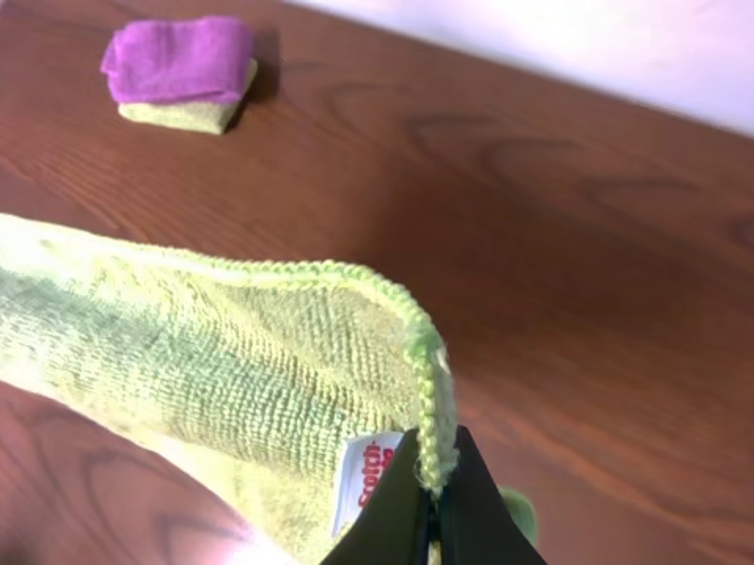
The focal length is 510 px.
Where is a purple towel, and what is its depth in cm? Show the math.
Location: (175, 61)
Edge pixels: (104, 59), (250, 59)
Size in pixels = 250 - 104 = 146 px
Actual size ≈ 16.3 cm
Depth = focal length * actual size / size in pixels = 510 * 16.3 / 146 = 56.9 cm
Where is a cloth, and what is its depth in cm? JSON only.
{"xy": [195, 116], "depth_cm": 57.7}
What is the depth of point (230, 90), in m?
0.55
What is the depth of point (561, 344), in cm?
44.7
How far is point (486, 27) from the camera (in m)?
0.54
